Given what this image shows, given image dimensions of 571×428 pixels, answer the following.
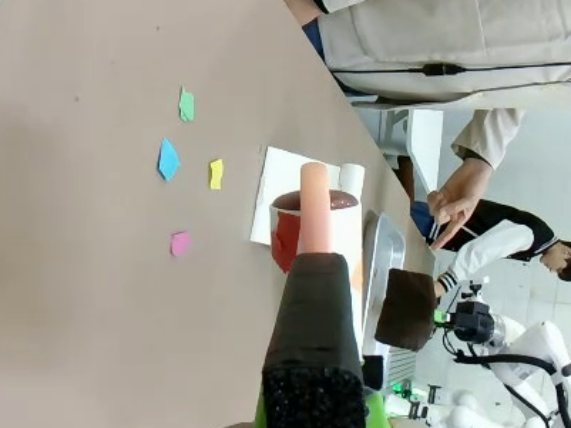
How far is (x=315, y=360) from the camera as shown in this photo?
9.6cm

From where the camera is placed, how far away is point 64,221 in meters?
0.298

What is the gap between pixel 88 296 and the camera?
32.1 centimetres

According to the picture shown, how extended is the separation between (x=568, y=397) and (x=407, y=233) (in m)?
0.591

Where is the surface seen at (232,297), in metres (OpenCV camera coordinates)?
(-0.052, 0.082, 0.502)

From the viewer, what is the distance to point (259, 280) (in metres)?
0.557

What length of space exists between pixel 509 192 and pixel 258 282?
3596 mm

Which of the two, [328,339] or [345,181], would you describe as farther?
[345,181]

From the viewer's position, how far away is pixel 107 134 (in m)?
0.326

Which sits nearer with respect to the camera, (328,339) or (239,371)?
(328,339)

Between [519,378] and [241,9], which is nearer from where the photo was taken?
[241,9]

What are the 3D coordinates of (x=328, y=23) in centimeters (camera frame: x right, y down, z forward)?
(6.9, -30.7, 79.2)

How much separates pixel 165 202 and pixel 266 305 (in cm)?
22.7

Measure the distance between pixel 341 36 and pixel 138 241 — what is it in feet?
1.846

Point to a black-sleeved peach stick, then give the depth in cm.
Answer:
(318, 332), 11.0 cm

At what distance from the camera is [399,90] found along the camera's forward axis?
850 mm

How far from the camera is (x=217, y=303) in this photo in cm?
47.6

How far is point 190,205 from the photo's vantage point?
0.423m
